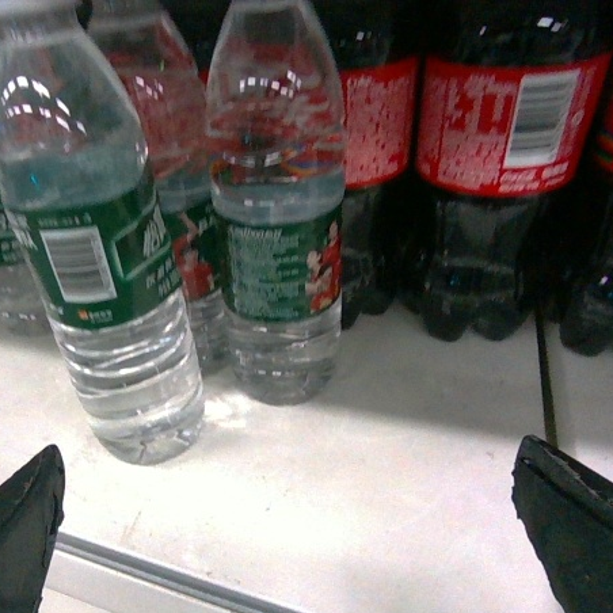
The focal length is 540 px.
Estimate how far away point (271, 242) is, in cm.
23.9
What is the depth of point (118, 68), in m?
0.229
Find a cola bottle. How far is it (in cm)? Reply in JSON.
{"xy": [514, 73], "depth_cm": 22.9}
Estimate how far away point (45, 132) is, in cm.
18.1
